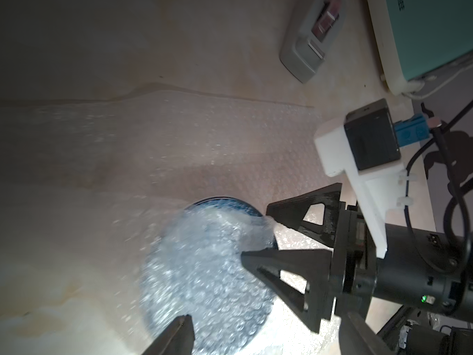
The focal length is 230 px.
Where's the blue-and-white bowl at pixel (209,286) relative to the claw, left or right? left
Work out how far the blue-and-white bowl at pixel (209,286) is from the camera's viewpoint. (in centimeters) Around 17.7 centimeters.
